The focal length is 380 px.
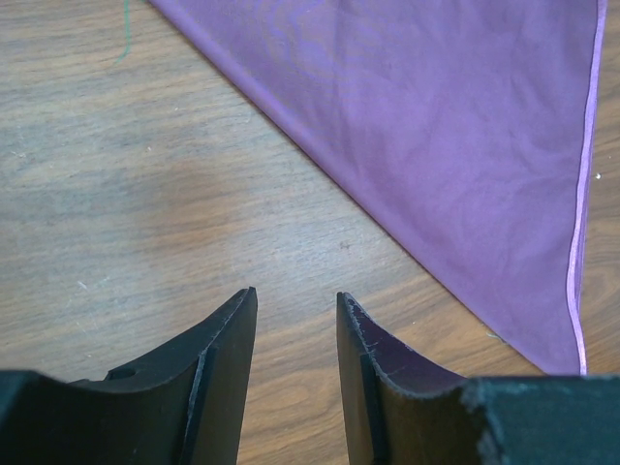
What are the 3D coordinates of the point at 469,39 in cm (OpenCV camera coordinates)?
(11.4, -14.6, 27.7)

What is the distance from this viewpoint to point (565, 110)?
12.61 inches

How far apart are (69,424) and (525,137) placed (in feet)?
1.158

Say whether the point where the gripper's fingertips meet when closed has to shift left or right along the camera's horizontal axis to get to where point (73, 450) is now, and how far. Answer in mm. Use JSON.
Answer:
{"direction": "left", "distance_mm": 18}

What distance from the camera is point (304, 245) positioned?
266mm

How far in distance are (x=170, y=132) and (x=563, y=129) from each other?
0.319 metres

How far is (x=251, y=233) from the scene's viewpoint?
0.253m

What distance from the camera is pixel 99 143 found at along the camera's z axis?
214 millimetres

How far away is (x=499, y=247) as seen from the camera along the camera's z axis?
32.5 centimetres

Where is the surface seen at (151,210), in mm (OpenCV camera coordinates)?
(-101, -15, 230)

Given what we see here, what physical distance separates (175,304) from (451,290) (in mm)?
218

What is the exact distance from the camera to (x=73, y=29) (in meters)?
0.200

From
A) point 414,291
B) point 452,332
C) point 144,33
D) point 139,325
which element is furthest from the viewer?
point 452,332

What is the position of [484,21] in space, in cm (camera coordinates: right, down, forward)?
(12.6, -16.0, 27.9)

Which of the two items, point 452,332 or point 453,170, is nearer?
point 453,170

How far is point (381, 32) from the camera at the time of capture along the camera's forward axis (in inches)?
10.02

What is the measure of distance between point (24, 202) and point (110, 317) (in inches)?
3.20

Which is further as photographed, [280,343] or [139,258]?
[280,343]

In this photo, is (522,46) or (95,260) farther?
(522,46)

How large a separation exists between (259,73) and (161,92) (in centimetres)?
6.0

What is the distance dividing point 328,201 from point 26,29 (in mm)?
193

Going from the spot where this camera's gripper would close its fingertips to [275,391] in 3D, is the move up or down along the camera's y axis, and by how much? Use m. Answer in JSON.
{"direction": "down", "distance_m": 0.093}

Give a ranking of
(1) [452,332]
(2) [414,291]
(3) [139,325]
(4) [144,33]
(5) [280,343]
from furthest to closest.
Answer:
1. (1) [452,332]
2. (2) [414,291]
3. (5) [280,343]
4. (3) [139,325]
5. (4) [144,33]

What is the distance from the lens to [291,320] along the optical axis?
274mm

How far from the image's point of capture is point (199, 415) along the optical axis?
72 mm

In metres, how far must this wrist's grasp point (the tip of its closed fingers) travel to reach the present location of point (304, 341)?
0.144

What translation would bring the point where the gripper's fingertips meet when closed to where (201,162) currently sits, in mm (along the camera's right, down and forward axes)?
(-63, -70, 85)
